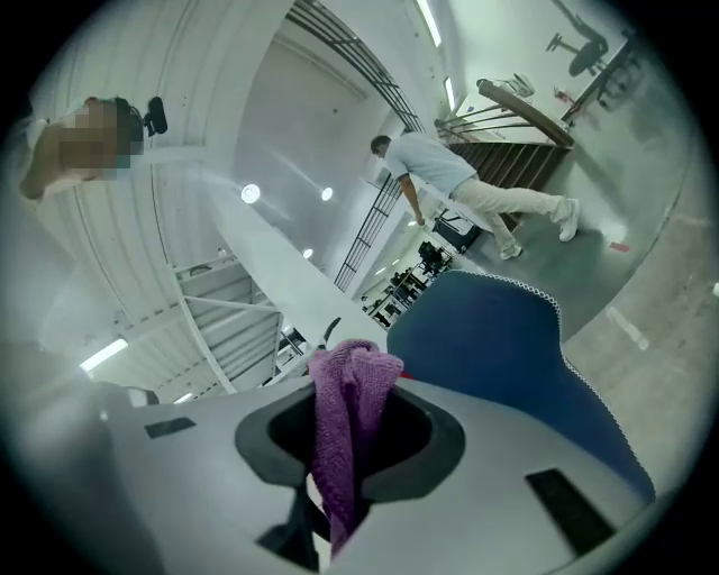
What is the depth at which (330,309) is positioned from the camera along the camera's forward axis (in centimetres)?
82.0

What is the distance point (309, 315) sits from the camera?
2.521 ft

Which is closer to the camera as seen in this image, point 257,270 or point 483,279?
point 483,279

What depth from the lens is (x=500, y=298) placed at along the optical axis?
0.263 meters

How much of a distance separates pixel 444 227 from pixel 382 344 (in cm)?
386.6

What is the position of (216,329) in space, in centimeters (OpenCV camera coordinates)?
(-71.1, 20.8, 71.5)

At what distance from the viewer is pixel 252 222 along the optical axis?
0.993 m

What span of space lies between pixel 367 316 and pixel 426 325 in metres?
0.503

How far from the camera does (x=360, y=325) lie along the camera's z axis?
820 mm

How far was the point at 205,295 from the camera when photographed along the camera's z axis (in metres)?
0.972

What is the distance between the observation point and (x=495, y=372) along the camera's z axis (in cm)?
24.9

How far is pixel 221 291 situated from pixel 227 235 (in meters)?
0.420

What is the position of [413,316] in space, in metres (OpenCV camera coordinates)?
(0.145, 0.067, 0.404)

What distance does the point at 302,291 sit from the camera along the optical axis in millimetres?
827

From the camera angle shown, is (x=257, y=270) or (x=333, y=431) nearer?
(x=333, y=431)

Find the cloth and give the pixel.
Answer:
(346,409)

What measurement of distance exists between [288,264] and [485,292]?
88.3 centimetres

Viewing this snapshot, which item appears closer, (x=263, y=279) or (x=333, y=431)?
(x=333, y=431)
